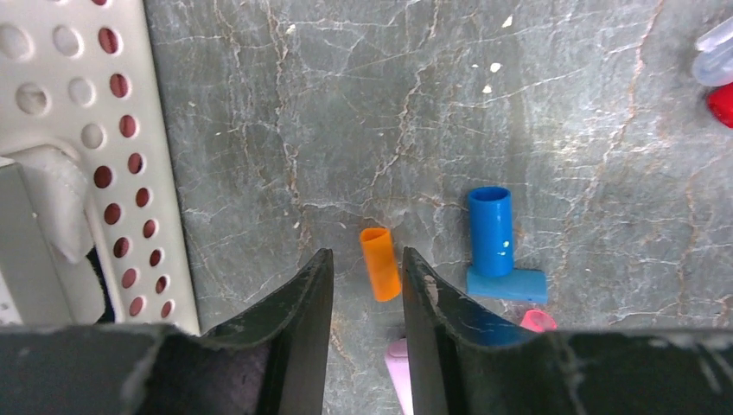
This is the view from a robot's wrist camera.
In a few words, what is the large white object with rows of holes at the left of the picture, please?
A white plastic basket
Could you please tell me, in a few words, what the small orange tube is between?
The two black gripper fingers
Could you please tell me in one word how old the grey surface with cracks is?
Unknown
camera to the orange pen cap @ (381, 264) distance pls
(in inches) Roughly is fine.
6
